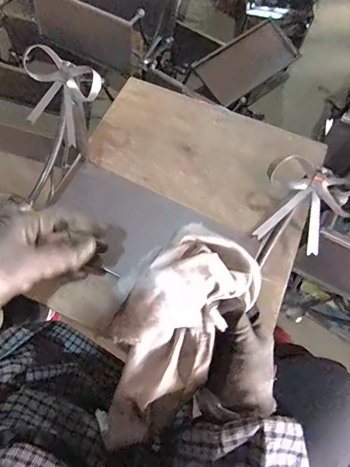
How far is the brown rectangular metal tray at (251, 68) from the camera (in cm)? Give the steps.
Endpoints: (206, 88), (287, 37)
True size ≈ 27.7 cm
Apparent size = √((287 - 206)² + (88 - 37)²) = 96 px
Focal length ≈ 340 px
Depth = focal length · true size / apparent size = 340 · 27.7 / 96 = 98.1 cm
